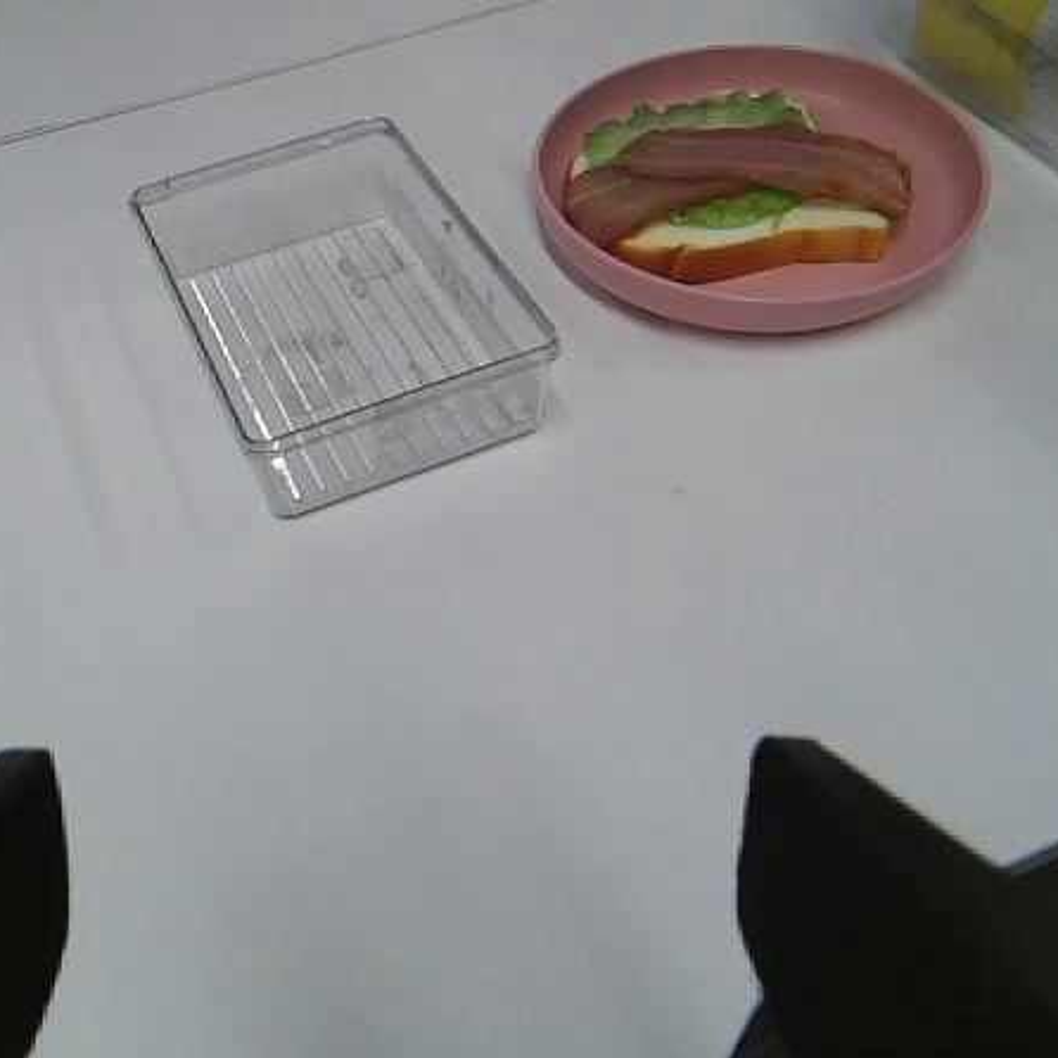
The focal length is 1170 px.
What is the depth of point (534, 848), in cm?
37.7
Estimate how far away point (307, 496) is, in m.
0.475
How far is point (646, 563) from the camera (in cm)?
44.8
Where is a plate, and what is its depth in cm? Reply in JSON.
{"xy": [855, 96], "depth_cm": 60.5}
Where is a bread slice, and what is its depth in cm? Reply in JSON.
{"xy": [817, 231], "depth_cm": 53.7}
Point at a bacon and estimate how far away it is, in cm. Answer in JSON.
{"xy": [786, 155], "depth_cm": 55.4}
